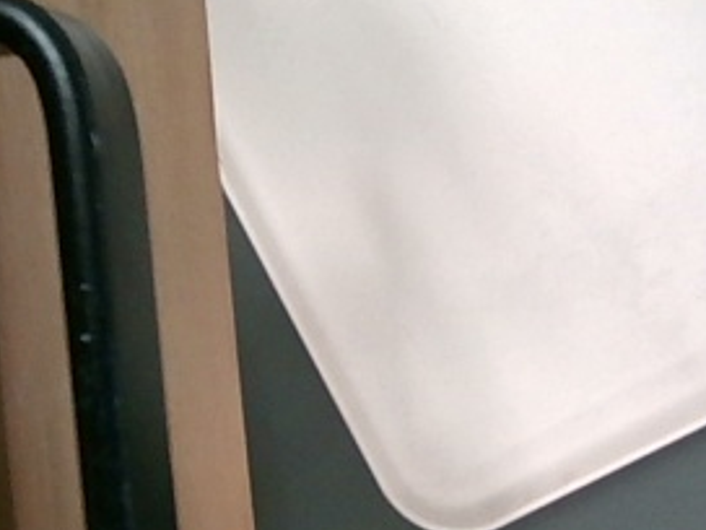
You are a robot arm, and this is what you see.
Find the black handle and give the pixel.
x=112, y=450
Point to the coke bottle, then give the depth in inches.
coke bottle not visible
